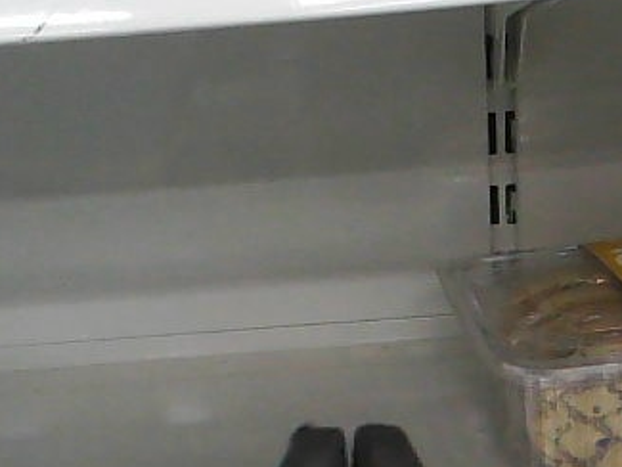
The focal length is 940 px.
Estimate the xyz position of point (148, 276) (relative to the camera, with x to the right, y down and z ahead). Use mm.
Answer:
(-112, 30, 661)

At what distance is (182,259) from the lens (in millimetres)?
654

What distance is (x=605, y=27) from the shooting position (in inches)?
22.85

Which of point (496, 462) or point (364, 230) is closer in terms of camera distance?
point (496, 462)

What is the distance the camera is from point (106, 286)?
0.665m

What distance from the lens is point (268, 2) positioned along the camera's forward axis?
242mm

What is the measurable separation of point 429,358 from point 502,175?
0.131 m

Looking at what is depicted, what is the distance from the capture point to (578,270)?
520 mm

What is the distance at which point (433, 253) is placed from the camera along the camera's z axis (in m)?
0.639

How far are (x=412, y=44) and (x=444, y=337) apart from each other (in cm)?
20.3

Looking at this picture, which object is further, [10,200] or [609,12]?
[10,200]

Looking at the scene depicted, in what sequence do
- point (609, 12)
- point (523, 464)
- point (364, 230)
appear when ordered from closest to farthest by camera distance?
1. point (523, 464)
2. point (609, 12)
3. point (364, 230)

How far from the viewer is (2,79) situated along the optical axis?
0.622 metres

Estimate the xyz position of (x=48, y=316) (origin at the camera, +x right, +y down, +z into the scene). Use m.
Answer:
(-0.184, 0.059, 0.676)

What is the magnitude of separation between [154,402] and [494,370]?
261mm

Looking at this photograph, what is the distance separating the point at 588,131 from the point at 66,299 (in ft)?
1.224

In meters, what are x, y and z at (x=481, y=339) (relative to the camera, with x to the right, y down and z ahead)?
(0.084, 0.053, 0.463)

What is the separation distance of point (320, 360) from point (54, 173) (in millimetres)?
218

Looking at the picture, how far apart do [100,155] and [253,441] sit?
217mm

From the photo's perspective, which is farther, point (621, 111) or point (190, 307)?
point (190, 307)

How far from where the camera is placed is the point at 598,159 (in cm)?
60.9

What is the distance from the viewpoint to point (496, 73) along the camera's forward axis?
595mm

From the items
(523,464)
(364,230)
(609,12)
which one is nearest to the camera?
(523,464)
